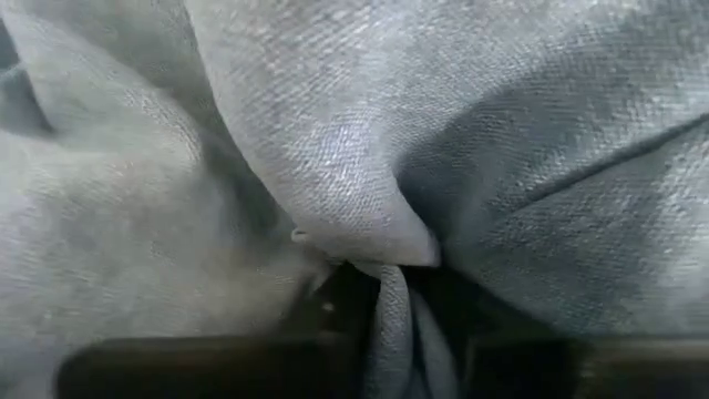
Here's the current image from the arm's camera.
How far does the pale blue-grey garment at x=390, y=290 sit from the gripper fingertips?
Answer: 1.1 in
